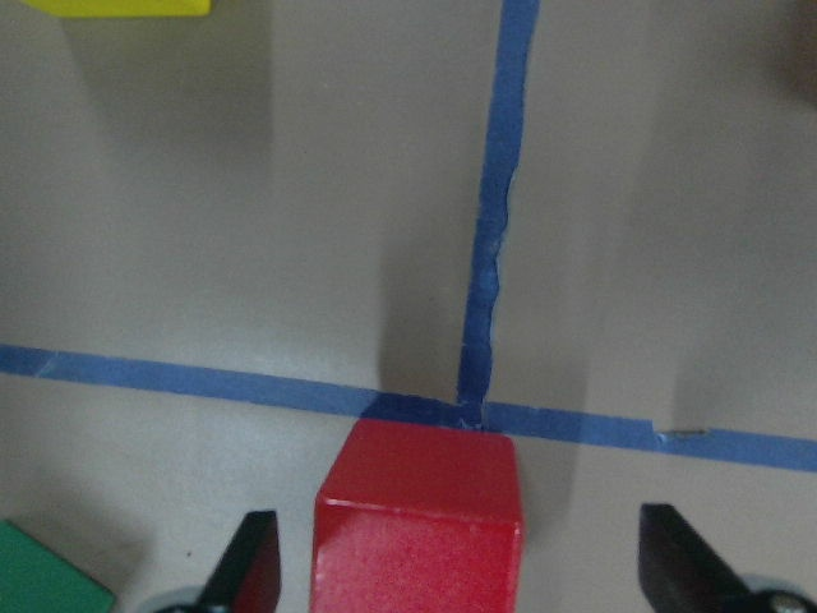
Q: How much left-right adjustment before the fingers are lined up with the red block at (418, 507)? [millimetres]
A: 10 mm left
